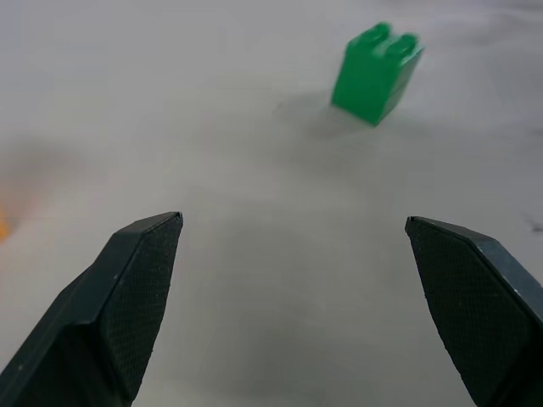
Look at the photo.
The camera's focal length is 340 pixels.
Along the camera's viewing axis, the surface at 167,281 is 87 mm out.
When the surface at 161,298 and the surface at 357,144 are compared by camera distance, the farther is the surface at 357,144.
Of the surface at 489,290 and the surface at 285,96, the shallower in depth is the surface at 489,290.
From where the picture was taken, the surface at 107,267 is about 64 mm away.
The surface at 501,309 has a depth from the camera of 62 mm.
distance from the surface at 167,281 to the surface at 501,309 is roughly 75 mm
